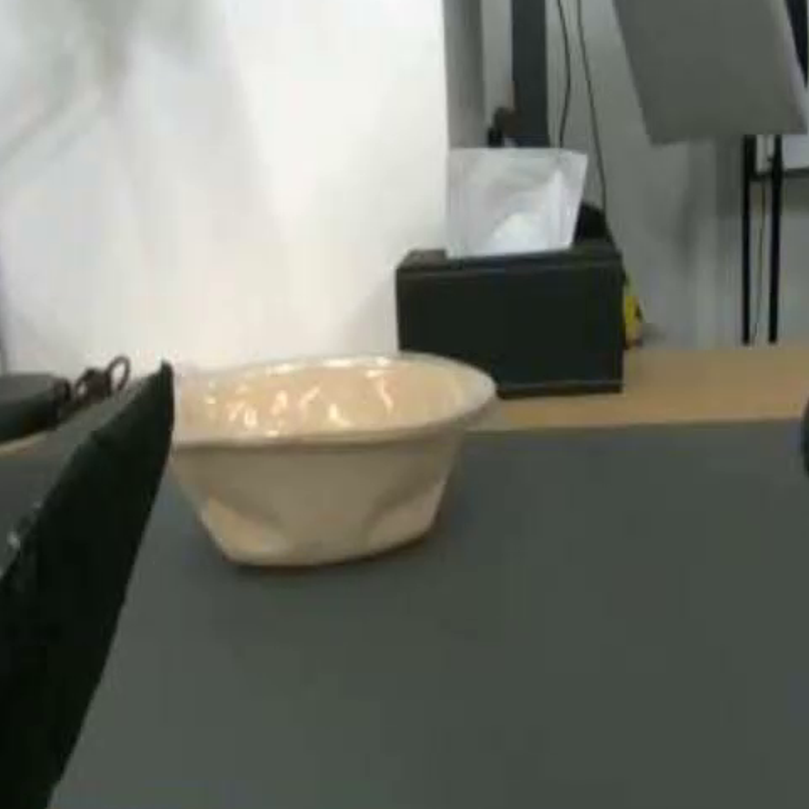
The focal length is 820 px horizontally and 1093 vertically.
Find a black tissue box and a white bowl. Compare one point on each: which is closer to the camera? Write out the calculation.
Black tissue box: pixel (534, 318), depth ~ 71.5 cm
White bowl: pixel (315, 461), depth ~ 42.5 cm
Comparison: 42.5 < 71.5
Answer: white bowl
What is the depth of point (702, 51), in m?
1.812
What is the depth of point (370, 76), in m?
0.849
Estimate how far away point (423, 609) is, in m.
0.426
